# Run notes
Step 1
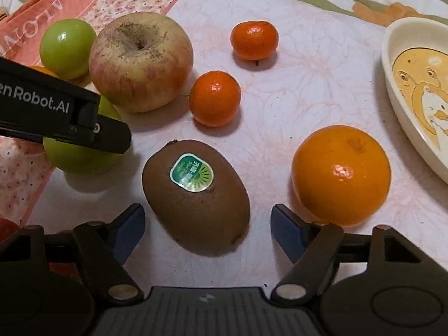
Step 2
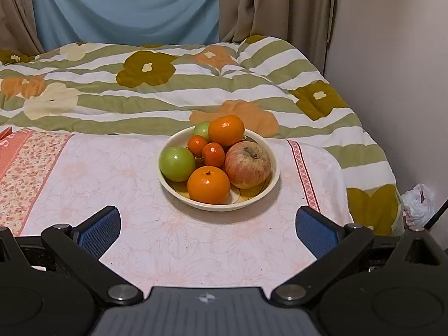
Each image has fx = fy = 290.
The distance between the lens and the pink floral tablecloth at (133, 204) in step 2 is 0.423 m.
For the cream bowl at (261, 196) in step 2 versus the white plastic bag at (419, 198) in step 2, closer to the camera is the cream bowl.
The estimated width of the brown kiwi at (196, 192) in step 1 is 0.047 m.
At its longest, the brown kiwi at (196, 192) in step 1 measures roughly 0.067 m.
